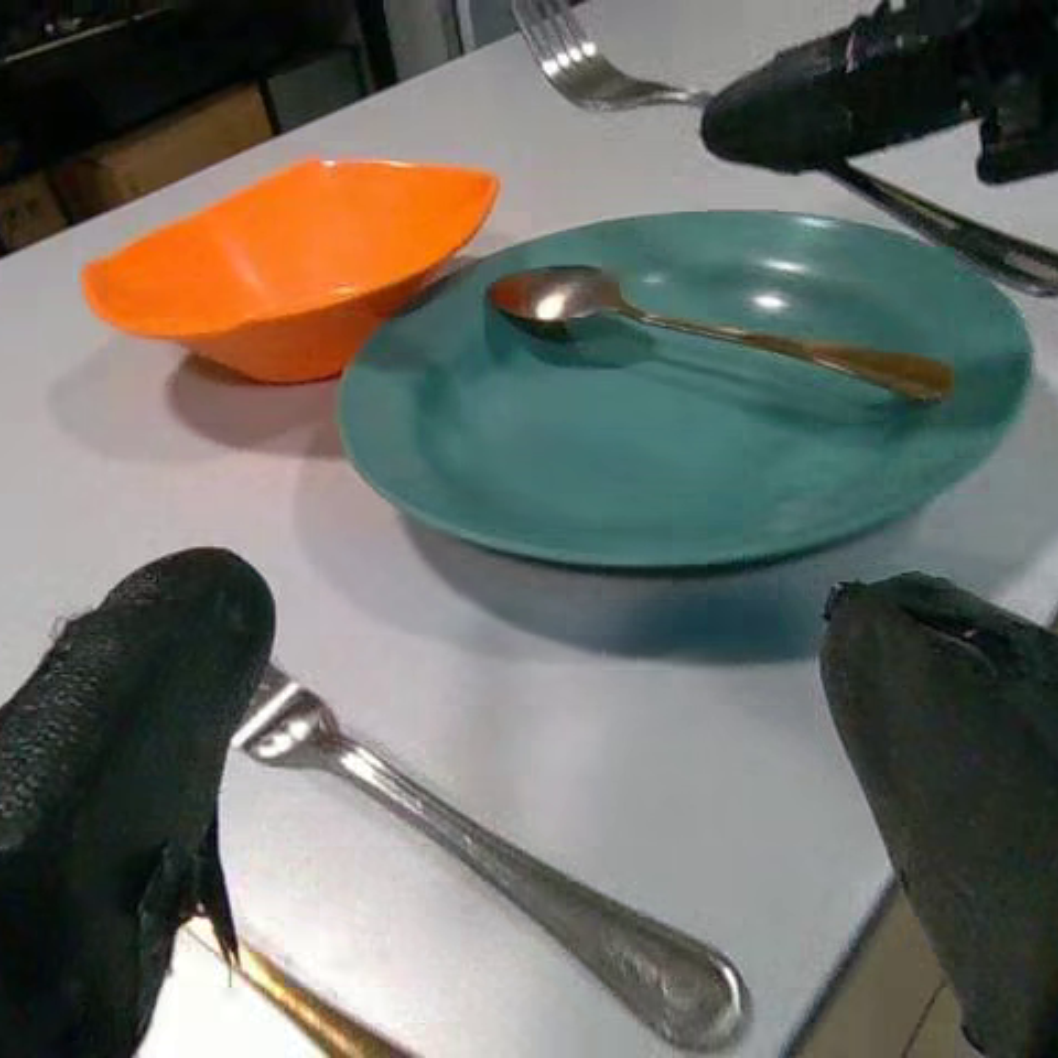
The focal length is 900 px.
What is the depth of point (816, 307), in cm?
33.9
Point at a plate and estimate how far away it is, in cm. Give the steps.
Position in the image: (624, 441)
Edge pixels: (342, 389), (1026, 389)
Apparent span = 1026 - 342 = 684 px
Actual span ~ 21.6 cm
Depth = focal length * actual span / apparent span = 900 * 21.6 / 684 = 28.4 cm
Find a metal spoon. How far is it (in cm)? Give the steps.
Position in the image: (541, 298)
Edge pixels: (490, 287), (950, 369)
Apparent span = sqrt((950 - 490)**2 + (369 - 287)**2) = 467 px
Actual span ~ 17.6 cm
Depth = focal length * actual span / apparent span = 900 * 17.6 / 467 = 33.9 cm
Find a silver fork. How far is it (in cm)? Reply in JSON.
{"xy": [565, 54], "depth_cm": 27.2}
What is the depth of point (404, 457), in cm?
29.5
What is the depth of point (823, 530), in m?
0.226
